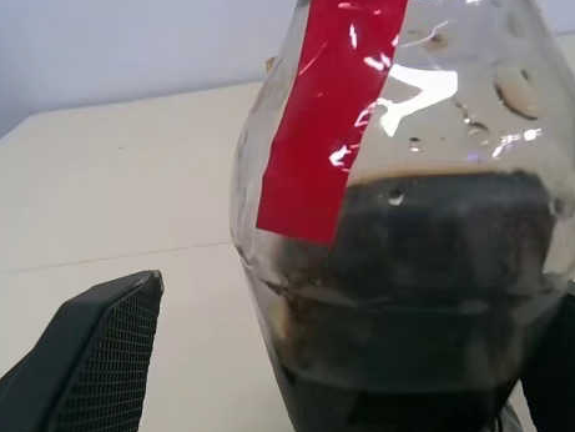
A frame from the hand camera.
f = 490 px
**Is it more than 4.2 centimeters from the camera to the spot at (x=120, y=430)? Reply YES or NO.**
YES

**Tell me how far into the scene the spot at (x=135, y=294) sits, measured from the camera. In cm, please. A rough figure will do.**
9 centimeters

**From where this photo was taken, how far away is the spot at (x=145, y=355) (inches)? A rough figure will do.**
4 inches

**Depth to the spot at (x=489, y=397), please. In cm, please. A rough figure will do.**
7 centimeters

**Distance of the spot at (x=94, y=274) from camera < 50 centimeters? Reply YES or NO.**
YES

